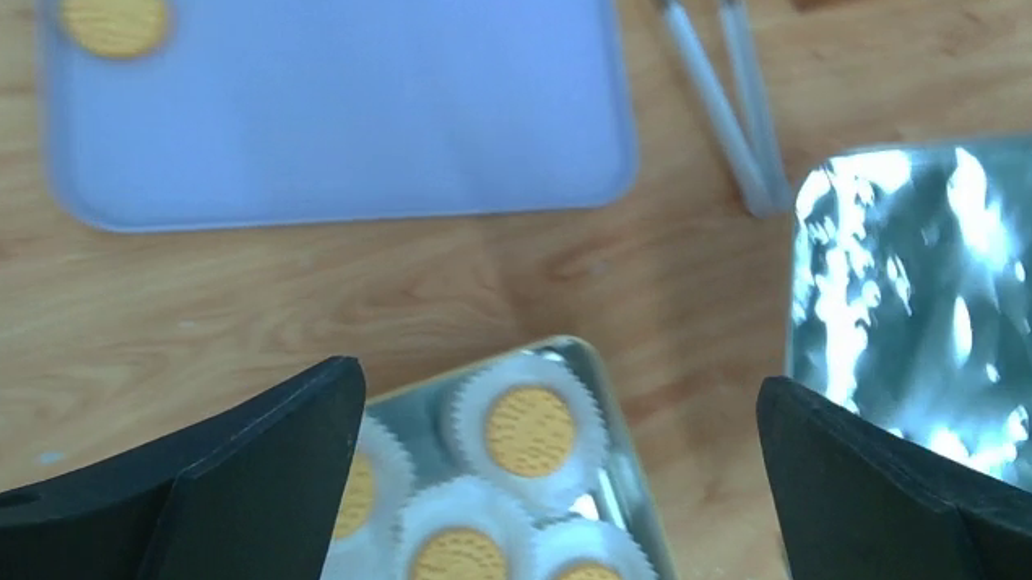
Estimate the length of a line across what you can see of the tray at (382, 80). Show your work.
Physical size ≈ 31.6 cm
Edges: (43, 64), (622, 55)
Size in pixels = sqrt((622 - 43)^2 + (64 - 55)^2) = 579 px
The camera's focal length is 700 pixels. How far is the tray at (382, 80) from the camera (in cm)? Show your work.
Distance from the camera = focal length * physical size / size in pixels = 700 * 31.6 / 579 = 38.2 cm
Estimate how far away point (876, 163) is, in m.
0.26
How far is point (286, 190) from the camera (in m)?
0.37
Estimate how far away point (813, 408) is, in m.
0.12
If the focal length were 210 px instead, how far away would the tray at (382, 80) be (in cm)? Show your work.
Distance from the camera = focal length * physical size / size in pixels = 210 * 31.6 / 579 = 11.5 cm
